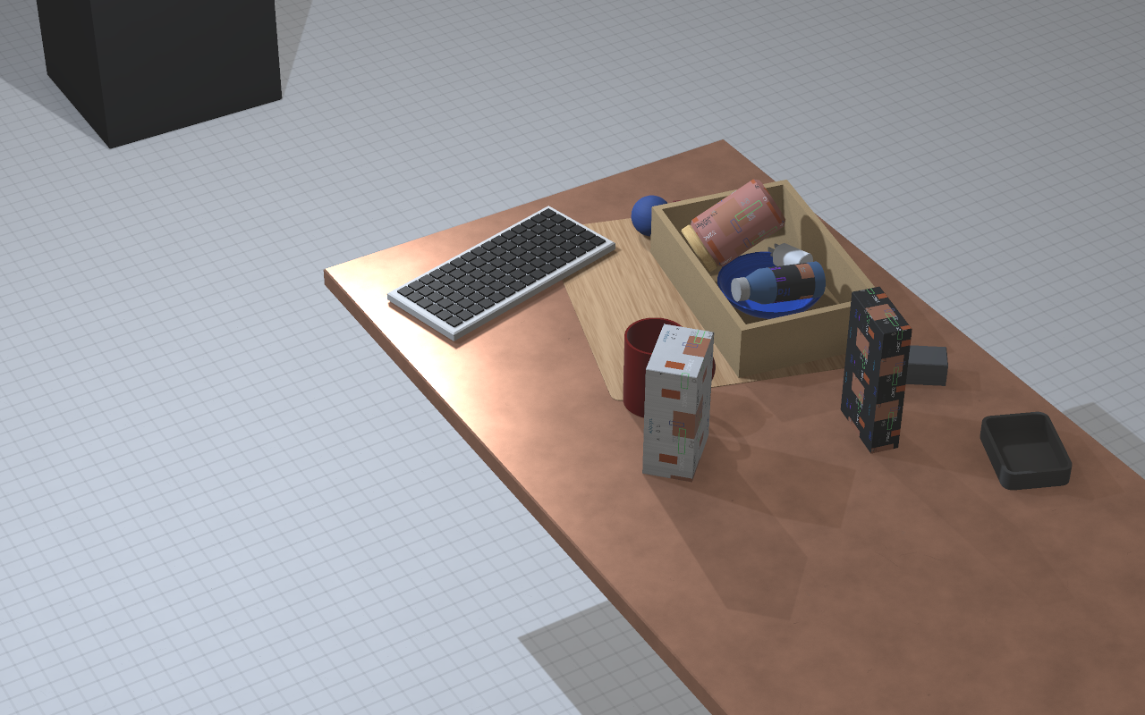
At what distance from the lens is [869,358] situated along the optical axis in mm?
2817

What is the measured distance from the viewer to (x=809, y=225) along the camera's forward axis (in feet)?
10.35

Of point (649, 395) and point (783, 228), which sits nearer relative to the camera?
point (649, 395)

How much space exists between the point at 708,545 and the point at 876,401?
0.28 m

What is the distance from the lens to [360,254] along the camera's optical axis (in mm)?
4463

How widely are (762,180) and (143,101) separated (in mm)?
1803

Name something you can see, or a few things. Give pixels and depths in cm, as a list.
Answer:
- bottle (781, 283): 302.3 cm
- jar (733, 225): 308.1 cm

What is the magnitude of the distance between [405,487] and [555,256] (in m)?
0.86

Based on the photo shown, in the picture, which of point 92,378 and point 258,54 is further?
point 258,54

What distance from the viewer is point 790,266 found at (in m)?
3.04

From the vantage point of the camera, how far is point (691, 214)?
3.19 metres

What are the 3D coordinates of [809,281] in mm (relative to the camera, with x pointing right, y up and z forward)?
(308, 98, 3037)

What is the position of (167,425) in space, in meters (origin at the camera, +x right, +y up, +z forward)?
(-0.698, -0.118, 4.044)

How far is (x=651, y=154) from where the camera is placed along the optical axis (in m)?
4.75

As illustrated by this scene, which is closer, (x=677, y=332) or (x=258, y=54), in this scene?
(x=677, y=332)

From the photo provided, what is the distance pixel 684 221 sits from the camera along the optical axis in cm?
318.8

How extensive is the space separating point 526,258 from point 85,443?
1.17m

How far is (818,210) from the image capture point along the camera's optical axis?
15.074 feet
